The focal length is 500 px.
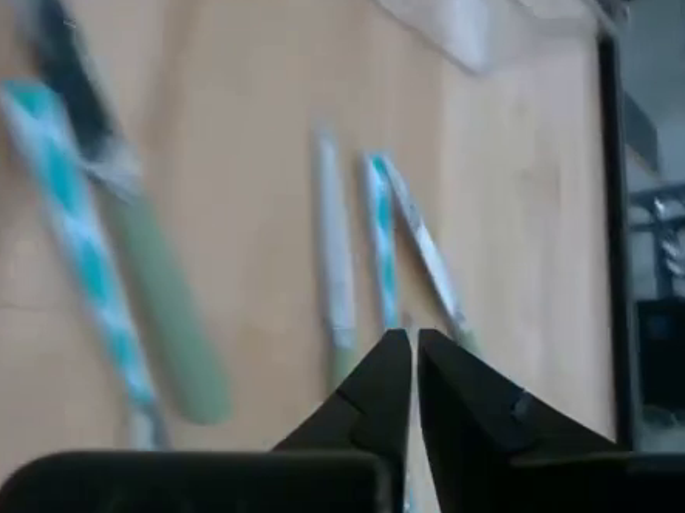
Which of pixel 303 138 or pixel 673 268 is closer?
pixel 303 138

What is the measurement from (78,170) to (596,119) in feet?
1.901

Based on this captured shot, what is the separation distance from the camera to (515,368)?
0.398m

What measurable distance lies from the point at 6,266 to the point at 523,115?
419 mm

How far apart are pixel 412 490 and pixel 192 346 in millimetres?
171

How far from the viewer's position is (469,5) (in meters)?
0.387

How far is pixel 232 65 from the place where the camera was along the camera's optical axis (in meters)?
0.244

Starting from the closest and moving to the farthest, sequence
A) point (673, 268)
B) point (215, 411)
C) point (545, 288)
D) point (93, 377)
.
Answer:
1. point (93, 377)
2. point (215, 411)
3. point (545, 288)
4. point (673, 268)

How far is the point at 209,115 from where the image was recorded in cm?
23.3

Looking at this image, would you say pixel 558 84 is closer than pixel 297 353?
No

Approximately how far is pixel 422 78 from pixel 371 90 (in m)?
0.059

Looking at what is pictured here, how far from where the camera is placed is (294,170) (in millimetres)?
263

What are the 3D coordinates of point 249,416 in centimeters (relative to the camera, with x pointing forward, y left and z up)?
(22.9, 4.2, -7.3)

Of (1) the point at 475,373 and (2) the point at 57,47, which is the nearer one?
(1) the point at 475,373

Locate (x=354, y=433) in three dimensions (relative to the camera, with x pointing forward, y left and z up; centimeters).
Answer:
(6.2, -0.2, -2.2)

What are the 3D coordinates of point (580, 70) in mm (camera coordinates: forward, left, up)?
(565, -275, 215)

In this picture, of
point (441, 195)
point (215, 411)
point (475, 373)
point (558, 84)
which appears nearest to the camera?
point (475, 373)

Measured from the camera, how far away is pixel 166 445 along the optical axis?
0.663 feet

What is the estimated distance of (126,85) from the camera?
208mm

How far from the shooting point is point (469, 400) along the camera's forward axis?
2.79 inches

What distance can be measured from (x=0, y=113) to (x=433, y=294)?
0.251 metres

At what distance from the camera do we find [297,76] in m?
0.272

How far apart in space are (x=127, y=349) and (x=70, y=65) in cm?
11.0
